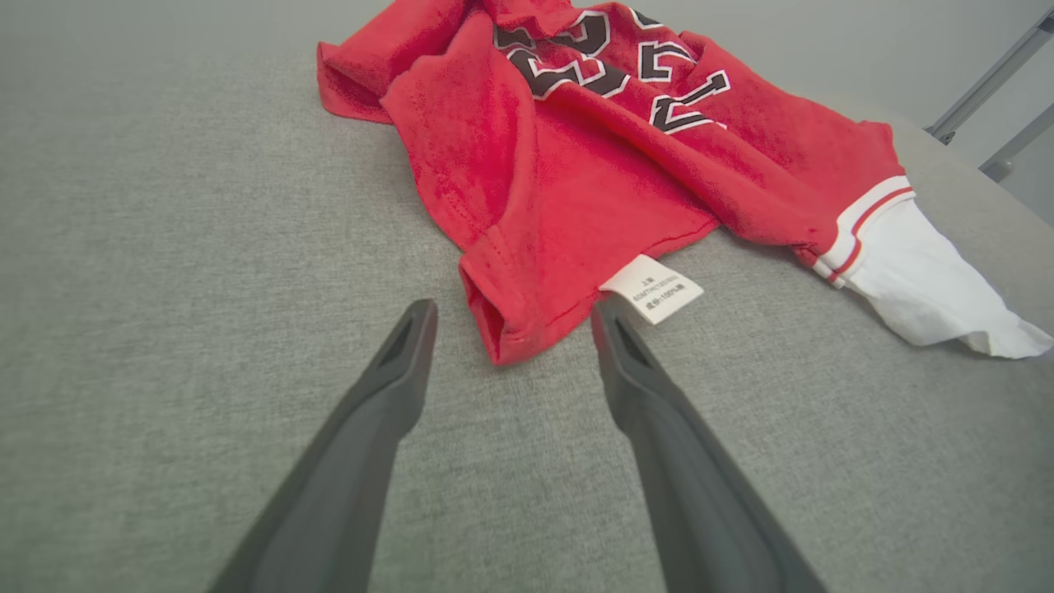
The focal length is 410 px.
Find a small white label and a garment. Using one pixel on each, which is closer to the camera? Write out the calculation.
Small white label: at (653, 287), depth ~ 15.2 cm
Garment: at (602, 138), depth ~ 23.5 cm
Compare the depths: 15.2 < 23.5
Closer: small white label
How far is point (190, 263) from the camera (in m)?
0.146
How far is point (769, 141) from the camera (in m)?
0.242
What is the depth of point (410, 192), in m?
0.187
